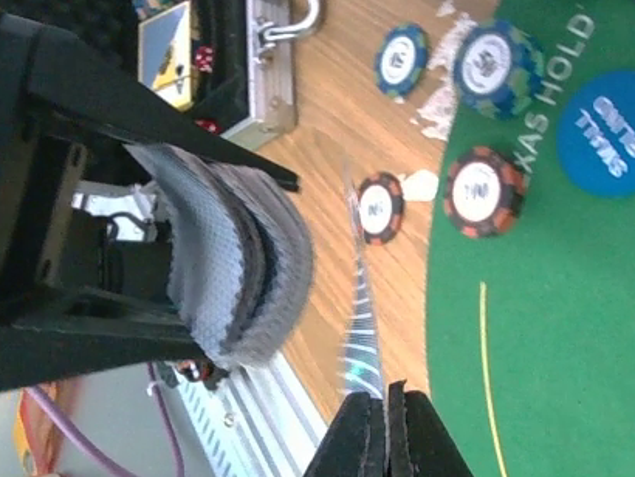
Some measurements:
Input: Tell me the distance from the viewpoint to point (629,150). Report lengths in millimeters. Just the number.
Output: 211
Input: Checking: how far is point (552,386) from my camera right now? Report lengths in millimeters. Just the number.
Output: 239
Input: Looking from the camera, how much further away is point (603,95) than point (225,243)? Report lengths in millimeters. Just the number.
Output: 60
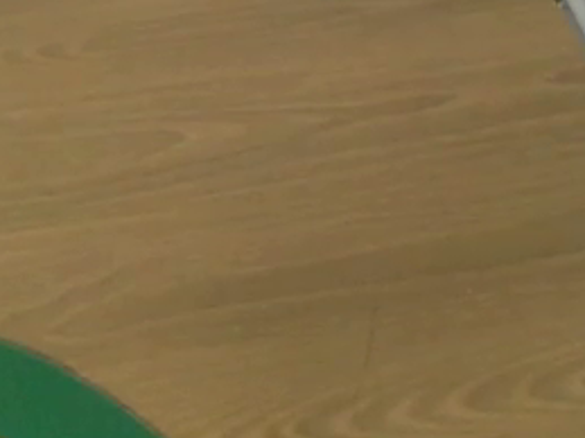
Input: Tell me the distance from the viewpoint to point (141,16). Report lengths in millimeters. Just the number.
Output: 488
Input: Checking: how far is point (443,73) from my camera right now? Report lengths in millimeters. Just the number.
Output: 458
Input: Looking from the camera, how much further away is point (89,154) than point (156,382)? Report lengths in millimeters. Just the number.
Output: 68
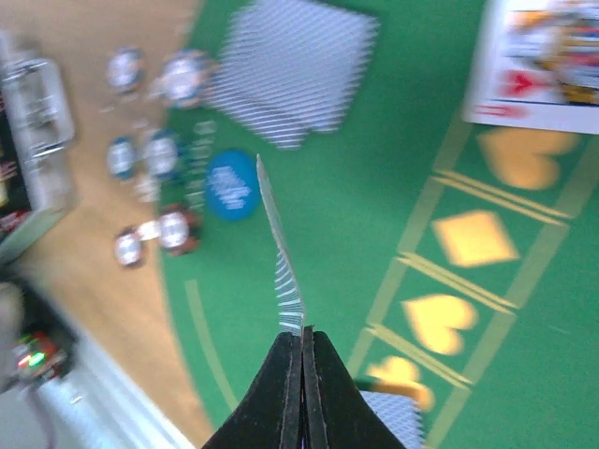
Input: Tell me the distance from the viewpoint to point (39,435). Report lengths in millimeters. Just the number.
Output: 467
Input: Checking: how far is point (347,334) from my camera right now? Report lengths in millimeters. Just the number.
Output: 215
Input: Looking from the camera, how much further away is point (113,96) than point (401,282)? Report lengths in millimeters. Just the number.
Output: 137
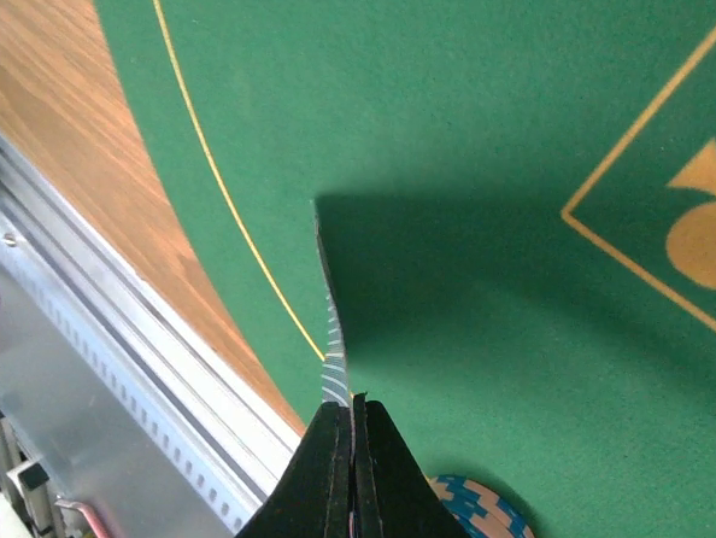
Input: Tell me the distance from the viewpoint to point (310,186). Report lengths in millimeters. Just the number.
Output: 136
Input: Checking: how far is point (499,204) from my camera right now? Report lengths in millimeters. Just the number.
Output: 105
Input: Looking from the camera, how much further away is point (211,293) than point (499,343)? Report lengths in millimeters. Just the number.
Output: 76
